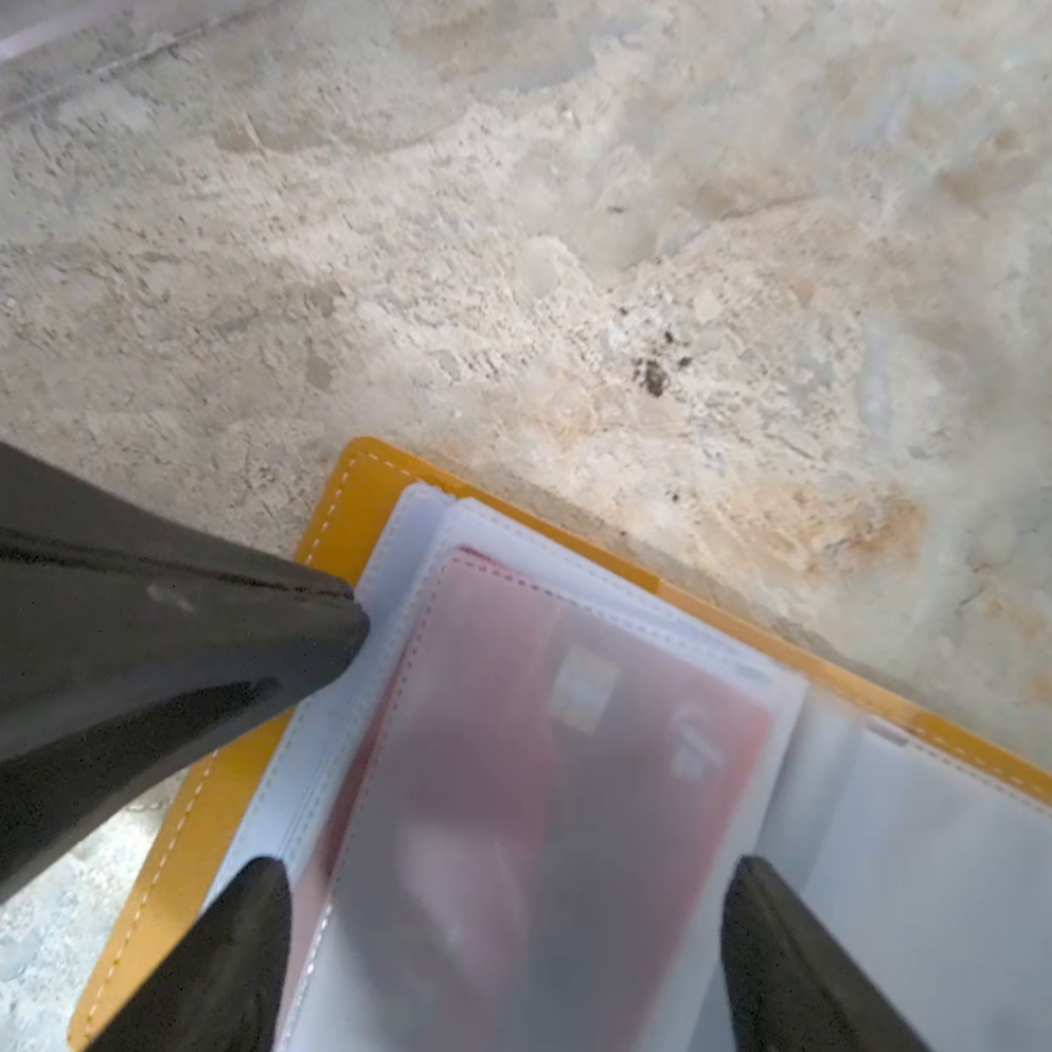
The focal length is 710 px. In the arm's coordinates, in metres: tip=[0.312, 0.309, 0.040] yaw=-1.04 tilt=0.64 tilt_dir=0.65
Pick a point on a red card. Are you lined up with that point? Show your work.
Red card: pixel (503, 687)
Where the gripper would land if it went straight down: (492, 865)
Gap right in the picture: about 0.002 m
Gap up in the picture: about 0.025 m
Picture right, in the arm's axes = (cos(yaw), sin(yaw)) = (cos(-1.04), sin(-1.04)) = (0.506, -0.862)
Picture up, in the arm's axes = (-sin(yaw), cos(yaw)) = (0.862, 0.506)
Move = gap right * picture right + gap up * picture up = 0.002 * (0.506, -0.862) + 0.025 * (0.862, 0.506) = (0.023, 0.011) m
Goal = tip + move = (0.312, 0.309) + (0.023, 0.011) = (0.335, 0.320) m
Distance to move = sqrt(0.023^2 + 0.011^2) = 0.025 m
Lined up (within 0.02 m)? 0.025 >= 0.02, so no
